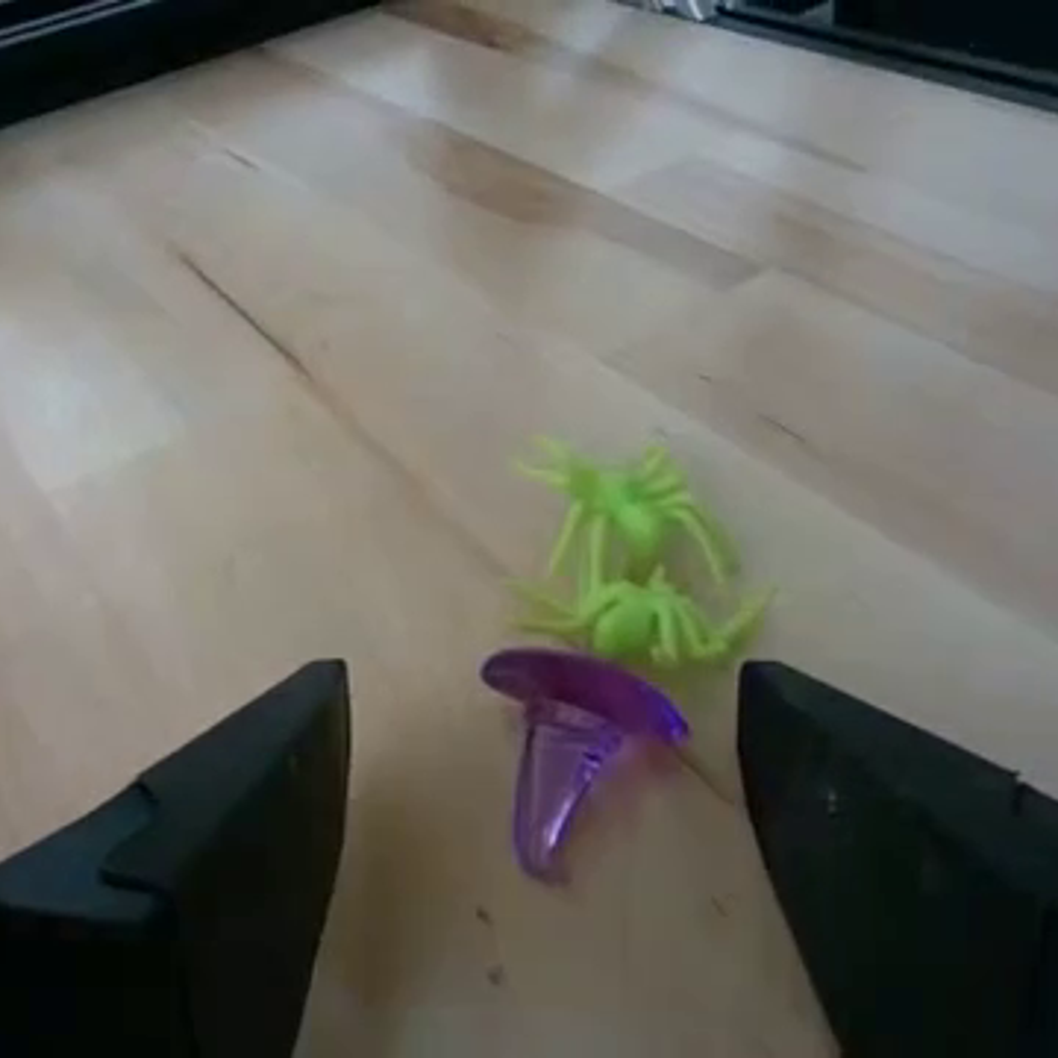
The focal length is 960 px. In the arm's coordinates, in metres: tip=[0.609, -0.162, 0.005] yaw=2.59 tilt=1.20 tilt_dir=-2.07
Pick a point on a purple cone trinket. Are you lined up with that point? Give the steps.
Purple cone trinket: pixel (574, 747)
Spot straight below the gripper: (549, 703)
Offset right in the image ~ 0.003 m
Offset up in the image ~ -0.004 m
Image right, in the arm's axes = (cos(yaw), sin(yaw)) = (cos(2.59), sin(2.59)) = (-0.852, 0.524)
Image up, in the arm's axes = (-sin(yaw), cos(yaw)) = (-0.524, -0.852)
Move = offset right * image right + offset up * image up = 0.003 * (-0.852, 0.524) + (-0.004) * (-0.524, -0.852) = (0.000, 0.005) m
New position = tip + move = (0.609, -0.162) + (0.000, 0.005) = (0.609, -0.157) m
Length of the move = sqrt(0.000**2 + 0.005**2) = 0.005 m
Lined up (within 0.02 m)? 0.005 < 0.02, so yes
